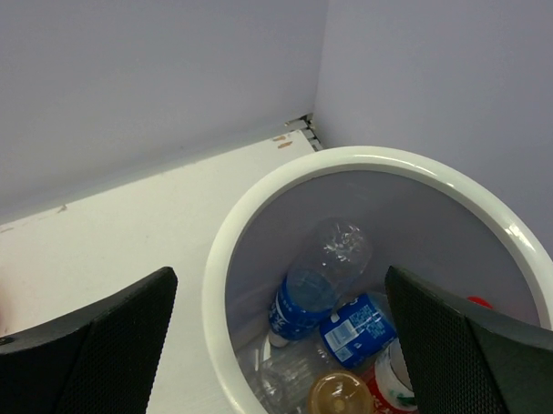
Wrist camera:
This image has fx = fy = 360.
- depth of the bin at 224,256: 25 cm.
- the bin at 224,256 lateral side: Left.
